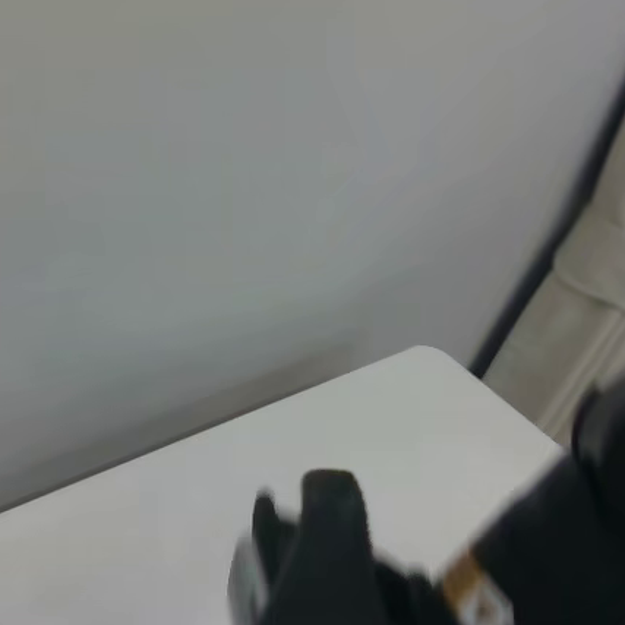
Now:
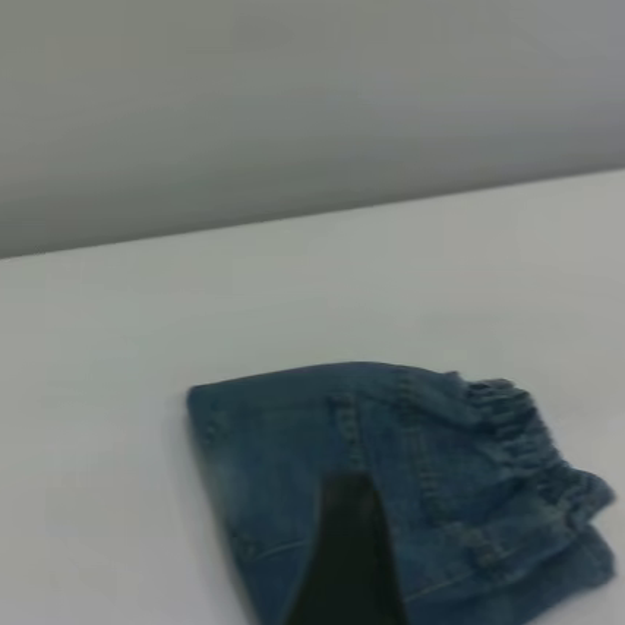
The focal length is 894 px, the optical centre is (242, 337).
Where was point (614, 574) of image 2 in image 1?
out of view
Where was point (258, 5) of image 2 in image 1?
out of view
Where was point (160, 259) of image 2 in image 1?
out of view
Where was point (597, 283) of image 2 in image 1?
[383, 531]
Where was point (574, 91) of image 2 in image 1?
[302, 295]
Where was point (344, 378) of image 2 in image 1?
out of view
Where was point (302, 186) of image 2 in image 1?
[14, 447]
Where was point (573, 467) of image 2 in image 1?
out of view
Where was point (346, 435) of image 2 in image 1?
out of view
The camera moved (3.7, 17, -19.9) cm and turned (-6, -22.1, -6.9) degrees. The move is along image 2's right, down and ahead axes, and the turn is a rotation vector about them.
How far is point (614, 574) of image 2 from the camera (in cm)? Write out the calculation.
Same point in image 1: out of view, so can't triangulate
Depth ≈ 64.9 cm
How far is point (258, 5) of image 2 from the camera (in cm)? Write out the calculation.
Same point in image 1: out of view, so can't triangulate
Depth ≈ 79.4 cm
